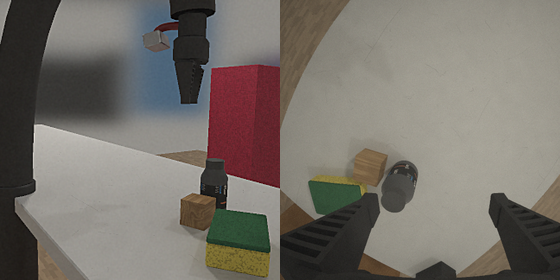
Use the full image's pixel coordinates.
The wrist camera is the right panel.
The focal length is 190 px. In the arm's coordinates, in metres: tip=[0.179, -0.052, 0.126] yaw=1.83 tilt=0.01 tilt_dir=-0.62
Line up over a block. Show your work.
Block: pixel (437, 271)
Going straight down, the gripper lands at: (435, 140)
Offset right in the picture ≈ 0.005 m
Offset up in the picture ≈ -0.273 m
Picture right, in the arm's axes = (cos(yaw), sin(yaw)) = (cos(1.83), sin(1.83)) = (-0.256, 0.967)
Picture up, in the arm's axes = (-sin(yaw), cos(yaw)) = (-0.967, -0.256)
Move = offset right × picture right + offset up × picture up = 0.005 × (-0.256, 0.967) + (-0.273) × (-0.967, -0.256) = (0.263, 0.075) m
Target = tip + move = (0.179, -0.052) + (0.263, 0.075) = (0.442, 0.023) m
Length of the move = √(0.263² + 0.075²) = 0.273 m
Lined up already (within 0.02 m)? 0.273 ≥ 0.02, so no
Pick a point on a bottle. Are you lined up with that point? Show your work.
Bottle: pixel (399, 186)
Going straight down, the gripper lands at: (435, 140)
Offset right in the picture ≈ -0.044 m
Offset up in the picture ≈ -0.041 m
Picture right, in the arm's axes = (cos(yaw), sin(yaw)) = (cos(1.83), sin(1.83)) = (-0.256, 0.967)
Picture up, in the arm's axes = (-sin(yaw), cos(yaw)) = (-0.967, -0.256)
Move = offset right × picture right + offset up × picture up = -0.044 × (-0.256, 0.967) + (-0.041) × (-0.967, -0.256) = (0.051, -0.032) m
Target = tip + move = (0.179, -0.052) + (0.051, -0.032) = (0.230, -0.084) m
Length of the move = √(0.051² + (-0.032)²) = 0.060 m
Lined up (within 0.02 m)? 0.060 ≥ 0.02, so no
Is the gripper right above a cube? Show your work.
Cube: pixel (369, 167)
Going straight down, the gripper lands at: (435, 140)
Offset right in the picture ≈ -0.095 m
Offset up in the picture ≈ -0.031 m
Picture right, in the arm's axes = (cos(yaw), sin(yaw)) = (cos(1.83), sin(1.83)) = (-0.256, 0.967)
Picture up, in the arm's axes = (-sin(yaw), cos(yaw)) = (-0.967, -0.256)
Move = offset right × picture right + offset up × picture up = -0.095 × (-0.256, 0.967) + (-0.031) × (-0.967, -0.256) = (0.054, -0.084) m
Target = tip + move = (0.179, -0.052) + (0.054, -0.084) = (0.233, -0.136) m
Length of the move = √(0.054² + (-0.084)²) = 0.100 m
Lined up (within 0.02 m)? 0.100 ≥ 0.02, so no
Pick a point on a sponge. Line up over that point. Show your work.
Sponge: pixel (334, 192)
Going straight down, the gripper lands at: (435, 140)
Offset right in the picture ≈ -0.169 m
Offset up in the picture ≈ -0.082 m
Picture right, in the arm's axes = (cos(yaw), sin(yaw)) = (cos(1.83), sin(1.83)) = (-0.256, 0.967)
Picture up, in the arm's axes = (-sin(yaw), cos(yaw)) = (-0.967, -0.256)
Move = offset right × picture right + offset up × picture up = -0.169 × (-0.256, 0.967) + (-0.082) × (-0.967, -0.256) = (0.123, -0.142) m
Target = tip + move = (0.179, -0.052) + (0.123, -0.142) = (0.302, -0.194) m
Length of the move = √(0.123² + (-0.142)²) = 0.188 m
Lined up already (within 0.02 m)? 0.188 ≥ 0.02, so no
